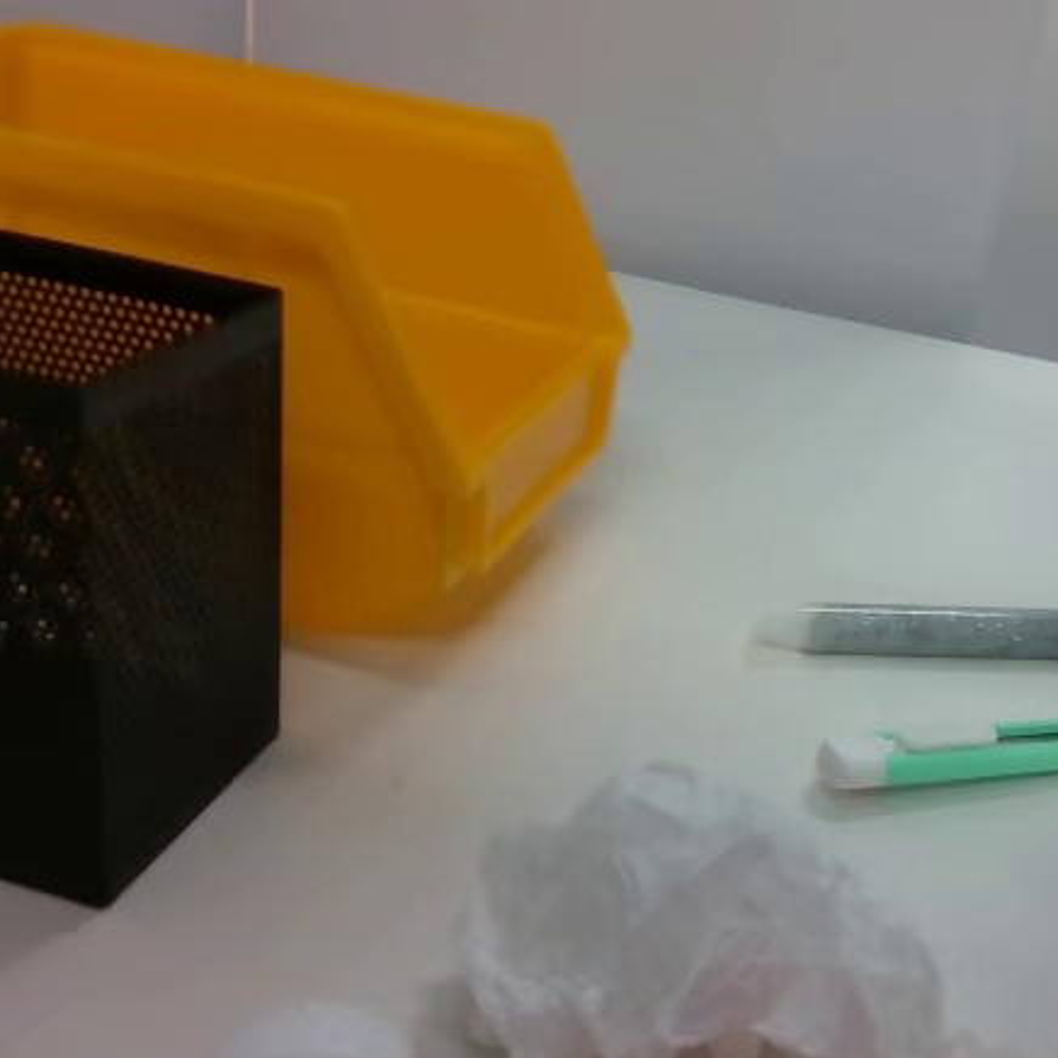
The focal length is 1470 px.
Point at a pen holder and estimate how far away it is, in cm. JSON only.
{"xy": [103, 389], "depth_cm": 25.2}
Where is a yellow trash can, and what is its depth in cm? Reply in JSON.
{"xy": [421, 231], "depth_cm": 46.6}
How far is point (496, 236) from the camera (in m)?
0.46
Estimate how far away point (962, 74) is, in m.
0.72
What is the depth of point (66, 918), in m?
0.29
